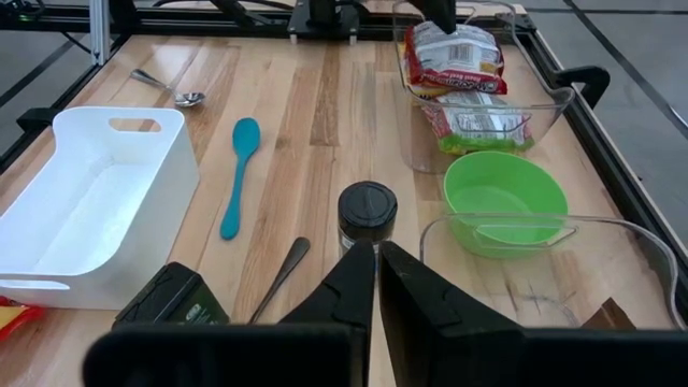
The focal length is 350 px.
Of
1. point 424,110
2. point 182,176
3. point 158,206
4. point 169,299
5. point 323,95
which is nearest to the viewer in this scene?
point 169,299

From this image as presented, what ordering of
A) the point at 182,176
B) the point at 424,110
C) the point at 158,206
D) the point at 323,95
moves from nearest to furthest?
the point at 158,206 → the point at 182,176 → the point at 424,110 → the point at 323,95

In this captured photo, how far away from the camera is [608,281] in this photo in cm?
33.4

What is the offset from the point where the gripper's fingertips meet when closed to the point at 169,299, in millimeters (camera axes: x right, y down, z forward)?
(-129, 53, 125)

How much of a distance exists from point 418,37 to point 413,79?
0.067m

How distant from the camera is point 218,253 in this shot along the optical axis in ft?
1.157

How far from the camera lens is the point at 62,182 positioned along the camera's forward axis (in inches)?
14.48

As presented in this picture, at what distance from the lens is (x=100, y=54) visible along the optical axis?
582mm

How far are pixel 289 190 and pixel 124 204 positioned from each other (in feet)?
0.607

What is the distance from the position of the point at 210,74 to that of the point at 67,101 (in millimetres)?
209

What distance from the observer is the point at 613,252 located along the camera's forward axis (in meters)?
0.354

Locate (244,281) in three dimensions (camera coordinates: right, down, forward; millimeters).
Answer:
(-95, 83, 333)

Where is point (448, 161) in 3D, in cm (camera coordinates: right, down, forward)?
(12.7, -3.9, 42.3)

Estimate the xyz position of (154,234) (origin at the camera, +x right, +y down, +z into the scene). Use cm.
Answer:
(-17.4, 3.7, 31.7)

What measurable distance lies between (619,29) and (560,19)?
0.440m

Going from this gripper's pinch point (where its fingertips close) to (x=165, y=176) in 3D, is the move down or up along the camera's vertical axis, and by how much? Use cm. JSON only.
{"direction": "up", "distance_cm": 3.5}

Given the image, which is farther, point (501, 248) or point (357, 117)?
point (357, 117)

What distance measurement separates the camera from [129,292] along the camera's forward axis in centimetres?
29.9

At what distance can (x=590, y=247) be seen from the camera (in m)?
0.358

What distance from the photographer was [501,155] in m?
0.380

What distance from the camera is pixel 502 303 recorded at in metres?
0.320

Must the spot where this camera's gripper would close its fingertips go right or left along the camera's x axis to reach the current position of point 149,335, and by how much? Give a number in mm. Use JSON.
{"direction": "left", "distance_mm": 30}

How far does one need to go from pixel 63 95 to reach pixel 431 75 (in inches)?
21.34

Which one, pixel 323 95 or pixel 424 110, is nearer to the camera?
pixel 424 110

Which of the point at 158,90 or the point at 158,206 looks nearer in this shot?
the point at 158,206

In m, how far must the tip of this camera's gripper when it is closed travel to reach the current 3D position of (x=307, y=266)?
0.245

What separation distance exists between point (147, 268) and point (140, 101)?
0.318 meters
